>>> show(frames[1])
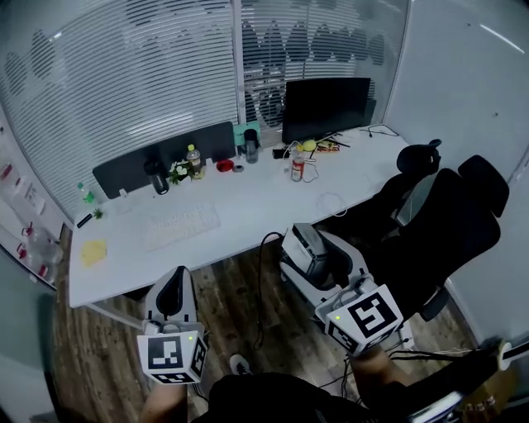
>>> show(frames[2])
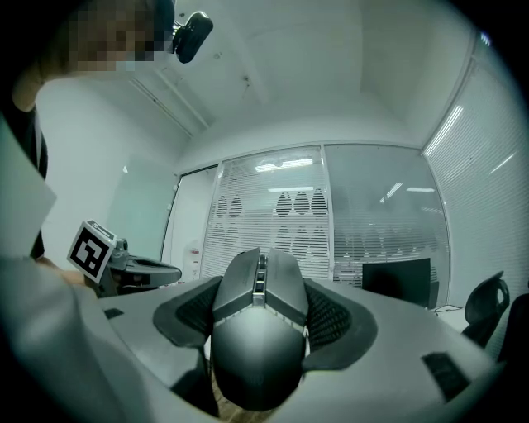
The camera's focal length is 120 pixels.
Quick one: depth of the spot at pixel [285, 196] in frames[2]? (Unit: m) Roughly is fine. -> about 1.2m
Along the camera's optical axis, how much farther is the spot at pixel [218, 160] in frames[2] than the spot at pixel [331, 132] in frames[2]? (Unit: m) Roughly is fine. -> about 0.4m
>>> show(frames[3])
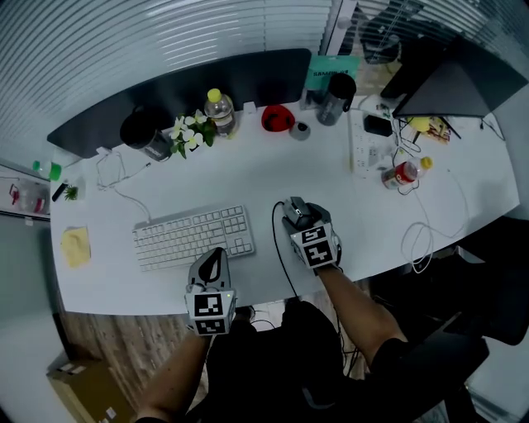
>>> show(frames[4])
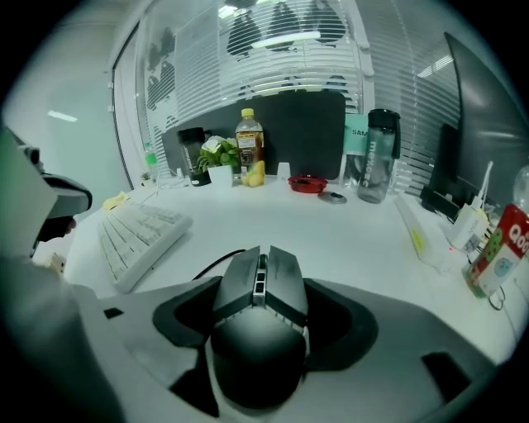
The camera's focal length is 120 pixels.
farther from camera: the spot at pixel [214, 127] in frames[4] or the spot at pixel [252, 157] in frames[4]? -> the spot at pixel [214, 127] in frames[4]
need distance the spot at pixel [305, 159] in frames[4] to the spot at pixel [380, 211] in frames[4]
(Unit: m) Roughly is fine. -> about 0.2m
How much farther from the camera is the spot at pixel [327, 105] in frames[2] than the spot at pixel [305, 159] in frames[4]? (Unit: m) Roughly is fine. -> 1.0m
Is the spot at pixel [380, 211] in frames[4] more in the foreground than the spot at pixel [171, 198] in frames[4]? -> yes
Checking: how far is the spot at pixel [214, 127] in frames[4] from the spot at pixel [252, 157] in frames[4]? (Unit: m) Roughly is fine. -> about 0.2m
